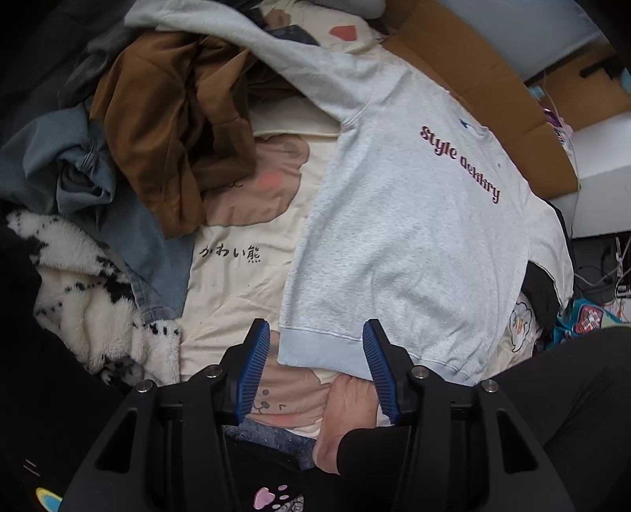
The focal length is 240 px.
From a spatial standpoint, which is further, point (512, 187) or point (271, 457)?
point (512, 187)

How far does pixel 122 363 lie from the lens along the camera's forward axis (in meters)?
0.252

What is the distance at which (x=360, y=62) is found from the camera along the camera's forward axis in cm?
39.8

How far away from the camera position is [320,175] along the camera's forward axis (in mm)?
389

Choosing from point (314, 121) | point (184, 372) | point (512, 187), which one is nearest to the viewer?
point (184, 372)

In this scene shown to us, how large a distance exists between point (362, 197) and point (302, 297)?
0.636ft

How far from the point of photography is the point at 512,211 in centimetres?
48.9

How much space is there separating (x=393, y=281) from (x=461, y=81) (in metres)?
0.648

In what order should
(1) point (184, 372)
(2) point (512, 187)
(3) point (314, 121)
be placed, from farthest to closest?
(2) point (512, 187), (3) point (314, 121), (1) point (184, 372)

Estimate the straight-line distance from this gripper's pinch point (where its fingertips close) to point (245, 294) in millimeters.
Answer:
258

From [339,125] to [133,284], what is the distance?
43.7 centimetres

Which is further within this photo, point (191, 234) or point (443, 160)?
point (443, 160)

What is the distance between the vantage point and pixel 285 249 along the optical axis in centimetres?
37.1

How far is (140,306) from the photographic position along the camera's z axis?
28.5cm

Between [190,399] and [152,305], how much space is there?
31.1cm

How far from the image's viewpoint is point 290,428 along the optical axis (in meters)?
0.354

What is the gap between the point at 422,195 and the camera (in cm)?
41.6

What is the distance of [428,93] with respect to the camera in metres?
0.443

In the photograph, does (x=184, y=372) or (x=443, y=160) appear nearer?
(x=184, y=372)

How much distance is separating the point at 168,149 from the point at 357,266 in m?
0.332

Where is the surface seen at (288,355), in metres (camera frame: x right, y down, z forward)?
(-0.040, 0.143, 0.354)

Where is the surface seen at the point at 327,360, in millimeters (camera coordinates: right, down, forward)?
(21, 154, 365)

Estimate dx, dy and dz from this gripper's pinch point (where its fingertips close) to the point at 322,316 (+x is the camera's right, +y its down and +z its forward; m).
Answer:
(0.012, 0.049, 0.240)

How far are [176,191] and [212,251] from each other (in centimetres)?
10.5

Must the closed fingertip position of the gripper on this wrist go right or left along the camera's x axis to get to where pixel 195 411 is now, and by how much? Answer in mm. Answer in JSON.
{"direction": "left", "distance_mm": 36}

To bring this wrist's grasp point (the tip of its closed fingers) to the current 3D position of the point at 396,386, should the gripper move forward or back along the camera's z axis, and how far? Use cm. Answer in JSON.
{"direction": "back", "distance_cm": 5.8}

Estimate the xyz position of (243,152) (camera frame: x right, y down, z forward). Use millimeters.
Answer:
(-103, -160, 316)
